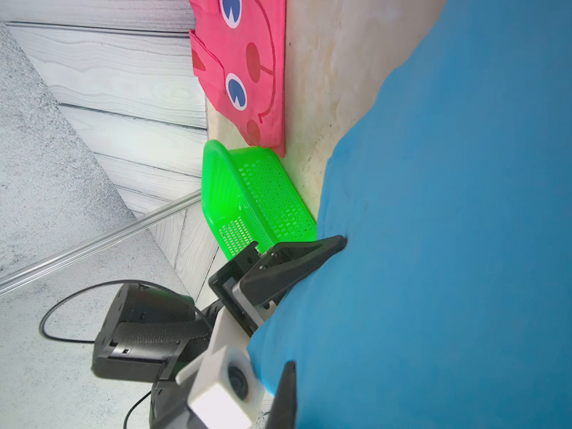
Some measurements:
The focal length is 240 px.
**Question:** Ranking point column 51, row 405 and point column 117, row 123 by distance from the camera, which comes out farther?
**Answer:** point column 51, row 405

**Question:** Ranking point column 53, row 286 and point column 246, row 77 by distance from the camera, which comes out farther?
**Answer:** point column 53, row 286

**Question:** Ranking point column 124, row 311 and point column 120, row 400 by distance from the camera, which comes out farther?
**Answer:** point column 120, row 400

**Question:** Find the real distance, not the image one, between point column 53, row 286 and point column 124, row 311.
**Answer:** 756 mm

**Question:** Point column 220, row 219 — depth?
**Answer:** 625 mm

